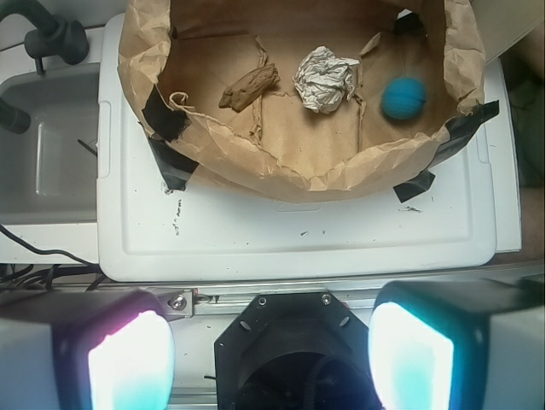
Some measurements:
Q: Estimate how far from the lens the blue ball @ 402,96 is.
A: 9.7 inches.
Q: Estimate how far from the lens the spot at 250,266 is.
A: 11.0 inches.
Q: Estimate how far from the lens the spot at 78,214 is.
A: 11.5 inches.
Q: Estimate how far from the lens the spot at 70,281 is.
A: 11.3 inches.
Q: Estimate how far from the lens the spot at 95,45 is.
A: 11.9 inches.
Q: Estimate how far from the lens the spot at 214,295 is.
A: 11.0 inches.
